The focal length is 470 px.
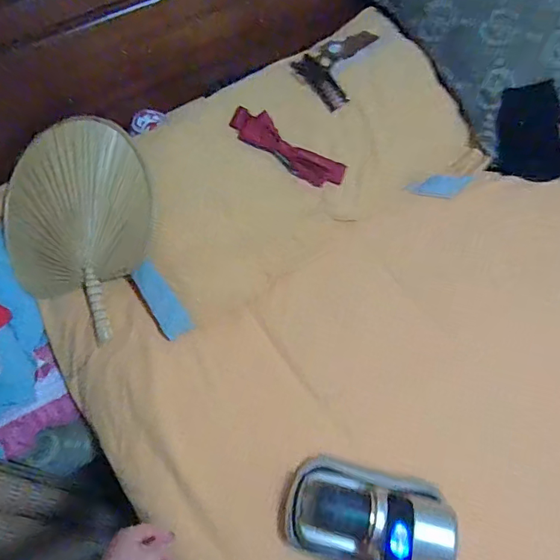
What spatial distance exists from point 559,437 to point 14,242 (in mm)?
922

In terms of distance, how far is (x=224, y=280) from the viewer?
76.9 cm

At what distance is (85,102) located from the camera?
34.07 inches

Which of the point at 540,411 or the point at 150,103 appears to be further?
the point at 150,103

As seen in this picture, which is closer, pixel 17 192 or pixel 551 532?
pixel 551 532

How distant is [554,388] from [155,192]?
0.68 metres

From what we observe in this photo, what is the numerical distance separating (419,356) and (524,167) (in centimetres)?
43.3

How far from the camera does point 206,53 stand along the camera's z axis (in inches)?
37.31

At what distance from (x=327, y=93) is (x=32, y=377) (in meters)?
0.70

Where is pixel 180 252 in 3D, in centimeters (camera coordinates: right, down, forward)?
(-15.7, -4.4, 74.0)

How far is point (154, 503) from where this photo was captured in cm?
71.0

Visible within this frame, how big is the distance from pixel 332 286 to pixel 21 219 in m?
0.53

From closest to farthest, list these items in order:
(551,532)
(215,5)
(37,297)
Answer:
1. (551,532)
2. (37,297)
3. (215,5)

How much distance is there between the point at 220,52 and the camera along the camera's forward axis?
3.147 feet

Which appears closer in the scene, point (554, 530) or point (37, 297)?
point (554, 530)

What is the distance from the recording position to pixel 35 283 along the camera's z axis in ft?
2.57

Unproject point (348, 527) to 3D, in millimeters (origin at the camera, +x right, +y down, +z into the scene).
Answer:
(88, 320, 602)

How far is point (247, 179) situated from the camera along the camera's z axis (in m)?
0.77

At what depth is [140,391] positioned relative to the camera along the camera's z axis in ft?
2.40

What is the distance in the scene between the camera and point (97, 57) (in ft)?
2.73

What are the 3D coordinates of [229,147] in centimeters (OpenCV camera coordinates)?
(-8.4, -21.9, 76.9)

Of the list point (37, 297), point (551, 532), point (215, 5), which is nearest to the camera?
point (551, 532)

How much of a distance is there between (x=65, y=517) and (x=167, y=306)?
434 mm
